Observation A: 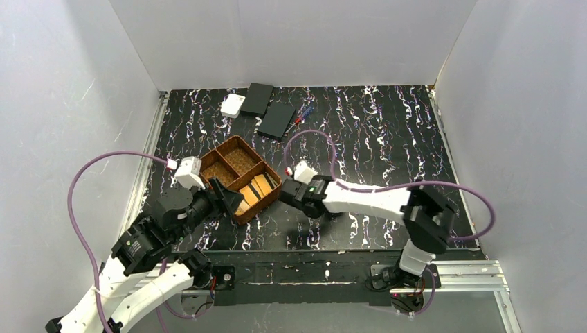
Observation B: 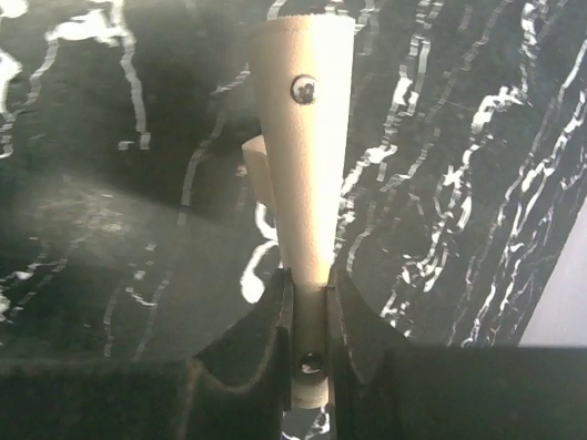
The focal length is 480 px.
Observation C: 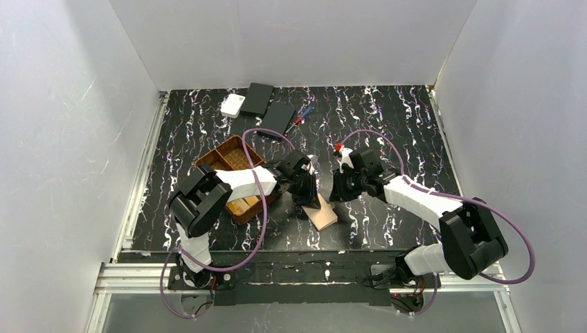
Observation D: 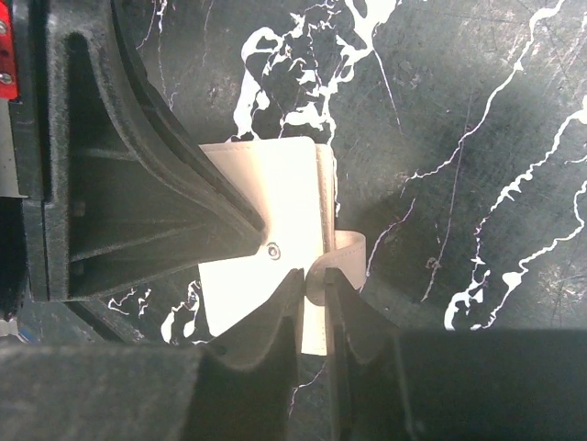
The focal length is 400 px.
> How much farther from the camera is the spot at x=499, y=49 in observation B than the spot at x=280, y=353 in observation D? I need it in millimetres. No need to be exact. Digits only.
242
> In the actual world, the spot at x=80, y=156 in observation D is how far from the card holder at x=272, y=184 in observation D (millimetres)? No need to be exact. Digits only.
82
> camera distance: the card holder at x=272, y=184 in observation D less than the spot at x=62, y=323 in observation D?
Yes.
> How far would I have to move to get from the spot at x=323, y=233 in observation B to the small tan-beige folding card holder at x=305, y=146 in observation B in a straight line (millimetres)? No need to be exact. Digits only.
23
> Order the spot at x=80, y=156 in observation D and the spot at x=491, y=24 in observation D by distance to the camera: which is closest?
spot at x=80, y=156 in observation D
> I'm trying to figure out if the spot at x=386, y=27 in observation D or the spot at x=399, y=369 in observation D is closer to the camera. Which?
spot at x=399, y=369 in observation D
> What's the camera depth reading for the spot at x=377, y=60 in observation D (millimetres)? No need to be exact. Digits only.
159
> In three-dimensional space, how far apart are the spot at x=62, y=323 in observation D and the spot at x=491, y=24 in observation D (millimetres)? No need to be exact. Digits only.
355
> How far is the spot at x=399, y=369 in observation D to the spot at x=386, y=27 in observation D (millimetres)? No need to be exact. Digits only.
151
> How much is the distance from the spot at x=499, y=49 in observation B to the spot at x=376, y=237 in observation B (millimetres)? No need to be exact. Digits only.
154
